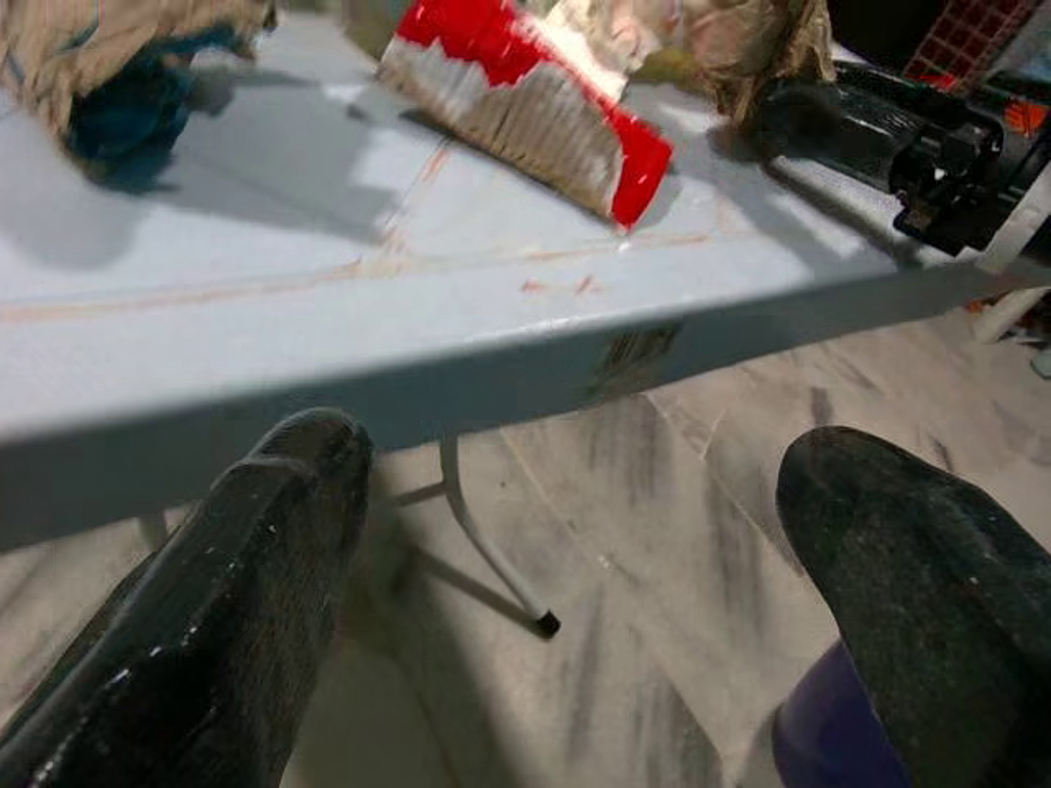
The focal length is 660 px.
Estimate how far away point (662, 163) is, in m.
0.238
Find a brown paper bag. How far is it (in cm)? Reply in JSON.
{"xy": [82, 61], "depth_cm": 15.1}
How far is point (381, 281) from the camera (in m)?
0.177
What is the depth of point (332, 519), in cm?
8.4
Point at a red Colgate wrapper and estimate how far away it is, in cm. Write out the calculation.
Location: (477, 61)
Endpoints: (496, 154), (564, 56)
Size in pixels = √((564 - 496)² + (154 - 56)²) = 119 px
True size ≈ 4.2 cm
Depth = focal length · true size / size in pixels = 660 · 4.2 / 119 = 23.3 cm
